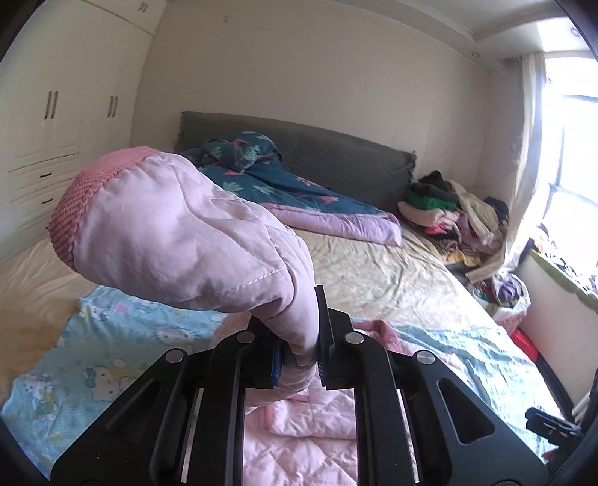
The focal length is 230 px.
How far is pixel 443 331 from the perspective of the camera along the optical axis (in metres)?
0.58

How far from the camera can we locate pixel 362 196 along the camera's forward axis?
74.22 inches

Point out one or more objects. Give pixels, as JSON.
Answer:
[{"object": "window", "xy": [574, 179]}]

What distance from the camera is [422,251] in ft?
4.07

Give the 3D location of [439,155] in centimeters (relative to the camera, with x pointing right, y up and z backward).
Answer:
(148.8, 91.6, -200.4)

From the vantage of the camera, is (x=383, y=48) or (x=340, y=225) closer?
(x=340, y=225)

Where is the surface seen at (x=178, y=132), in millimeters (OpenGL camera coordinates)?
(-1192, 1083, -1872)

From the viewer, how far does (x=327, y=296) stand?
0.68m

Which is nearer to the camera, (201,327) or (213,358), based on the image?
(213,358)

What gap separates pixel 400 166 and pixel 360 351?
2124mm

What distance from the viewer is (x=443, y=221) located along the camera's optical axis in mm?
1472

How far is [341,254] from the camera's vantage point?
1015 millimetres

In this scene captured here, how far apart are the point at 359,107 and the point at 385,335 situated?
2062mm

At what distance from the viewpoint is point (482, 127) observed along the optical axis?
1.84 m

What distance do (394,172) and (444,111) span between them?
3.474ft

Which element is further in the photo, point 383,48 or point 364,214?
point 383,48

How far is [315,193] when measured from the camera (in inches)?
52.88

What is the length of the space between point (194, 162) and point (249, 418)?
1.49 meters
